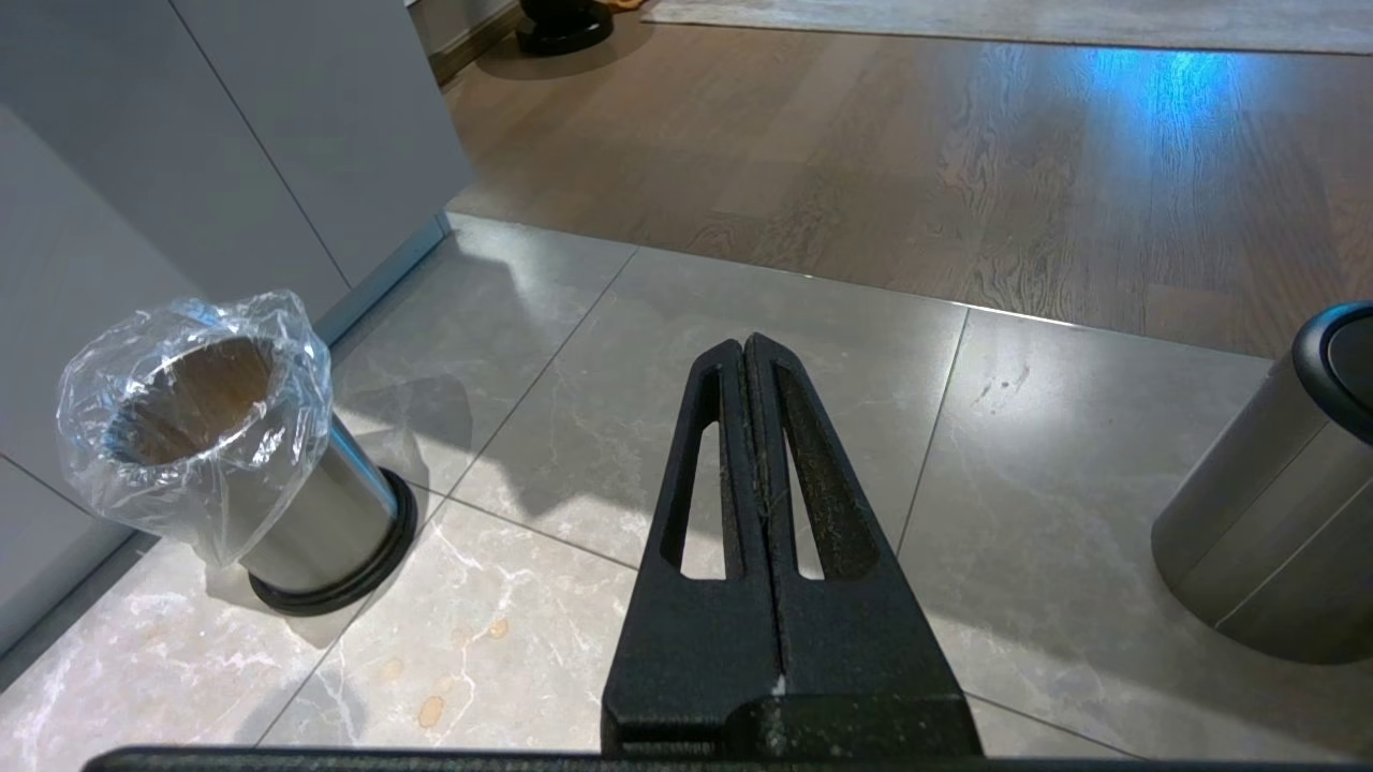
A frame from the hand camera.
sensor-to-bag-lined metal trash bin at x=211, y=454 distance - 674 mm
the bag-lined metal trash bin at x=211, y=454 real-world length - 401 mm
